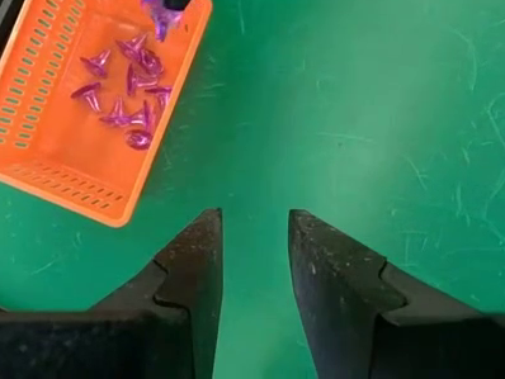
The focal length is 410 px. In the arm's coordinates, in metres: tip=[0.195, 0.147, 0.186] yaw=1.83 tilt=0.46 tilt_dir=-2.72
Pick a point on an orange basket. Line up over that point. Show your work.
Orange basket: at (42, 146)
Where the gripper would land: (255, 208)
Error right in the picture: about -0.157 m
Error up in the picture: about 0.046 m
Picture right, in the arm's axes = (cos(yaw), sin(yaw)) = (cos(1.83), sin(1.83)) = (-0.256, 0.967)
Picture up, in the arm's axes = (-sin(yaw), cos(yaw)) = (-0.967, -0.256)
Move = error right * picture right + error up * picture up = -0.157 * (-0.256, 0.967) + 0.046 * (-0.967, -0.256) = (-0.004, -0.164) m
New position = tip + move = (0.195, 0.147) + (-0.004, -0.164) = (0.191, -0.017) m
Distance to move = sqrt((-0.004)^2 + (-0.164)^2) = 0.164 m
Already lined up (within 0.02 m)? 0.164 >= 0.02, so no
